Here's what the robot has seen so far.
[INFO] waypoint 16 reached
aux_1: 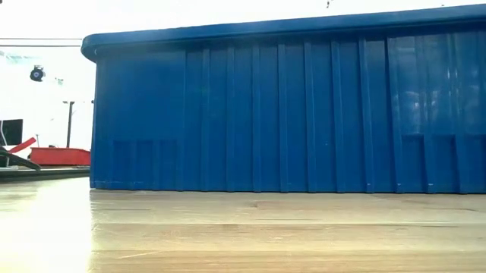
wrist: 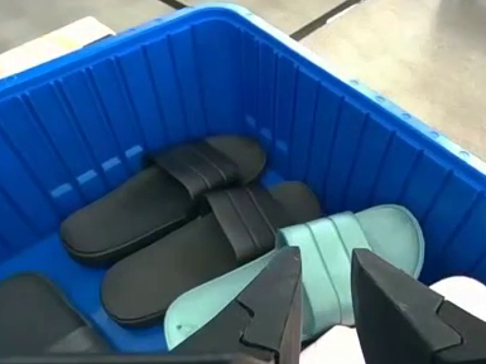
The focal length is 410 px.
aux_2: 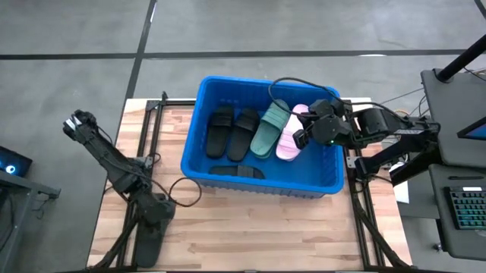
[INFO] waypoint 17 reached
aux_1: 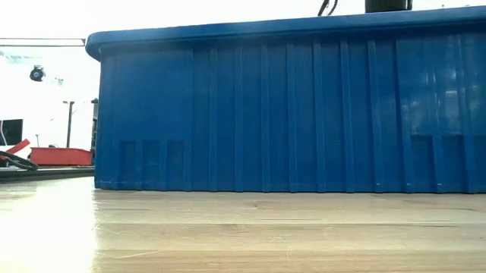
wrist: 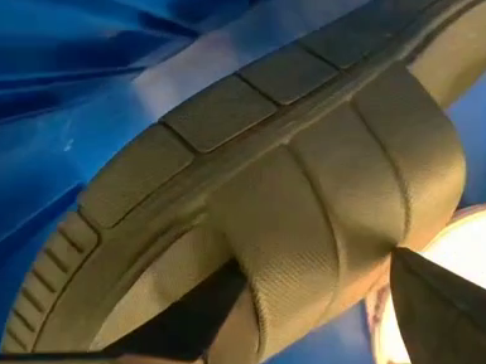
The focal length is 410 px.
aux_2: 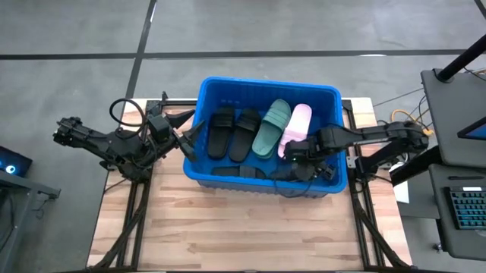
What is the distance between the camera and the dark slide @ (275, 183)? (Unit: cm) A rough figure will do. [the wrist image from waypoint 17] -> 9 cm
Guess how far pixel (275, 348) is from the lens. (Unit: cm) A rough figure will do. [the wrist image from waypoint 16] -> 6 cm
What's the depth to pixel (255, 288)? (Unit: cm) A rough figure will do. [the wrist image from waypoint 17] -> 9 cm
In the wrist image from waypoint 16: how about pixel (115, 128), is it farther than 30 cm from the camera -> Yes
